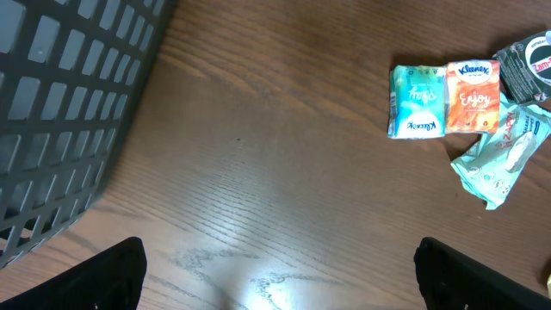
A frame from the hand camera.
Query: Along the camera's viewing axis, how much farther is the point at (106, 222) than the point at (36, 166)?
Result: About 15.0 centimetres
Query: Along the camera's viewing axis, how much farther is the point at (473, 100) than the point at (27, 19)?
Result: About 13.7 centimetres
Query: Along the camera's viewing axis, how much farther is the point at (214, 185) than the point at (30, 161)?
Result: About 14.9 centimetres
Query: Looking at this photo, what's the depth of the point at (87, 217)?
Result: About 34.1 centimetres
